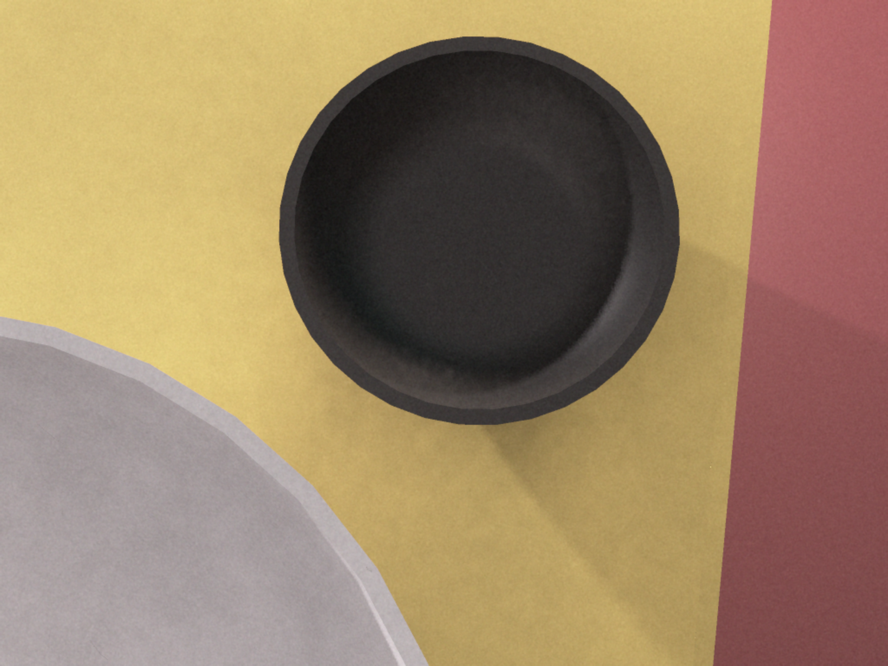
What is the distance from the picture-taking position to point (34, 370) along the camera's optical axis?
19.9 centimetres

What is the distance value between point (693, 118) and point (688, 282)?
0.04 m

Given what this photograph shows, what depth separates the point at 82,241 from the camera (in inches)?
10.06

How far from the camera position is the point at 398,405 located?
0.23 metres

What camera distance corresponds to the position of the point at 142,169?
0.26 meters

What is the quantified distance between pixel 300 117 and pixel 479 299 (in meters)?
0.06

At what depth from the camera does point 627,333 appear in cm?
23.0

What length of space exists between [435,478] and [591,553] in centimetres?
3.5

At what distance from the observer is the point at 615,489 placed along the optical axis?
24.6 cm

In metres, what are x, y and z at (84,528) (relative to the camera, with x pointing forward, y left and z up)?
(0.231, 0.069, -0.037)

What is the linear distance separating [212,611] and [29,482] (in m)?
0.04

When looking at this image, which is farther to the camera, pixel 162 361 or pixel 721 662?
pixel 721 662

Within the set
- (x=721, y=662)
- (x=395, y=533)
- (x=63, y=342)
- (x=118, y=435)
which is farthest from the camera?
(x=721, y=662)

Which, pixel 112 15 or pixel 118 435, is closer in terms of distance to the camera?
pixel 118 435

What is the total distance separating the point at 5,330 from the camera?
186 mm

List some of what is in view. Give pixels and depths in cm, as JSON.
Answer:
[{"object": "bowl", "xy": [479, 231], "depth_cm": 25.1}]

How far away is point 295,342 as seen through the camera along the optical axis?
0.25 metres

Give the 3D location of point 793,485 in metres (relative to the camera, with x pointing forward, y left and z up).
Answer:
(0.688, -0.200, -0.087)
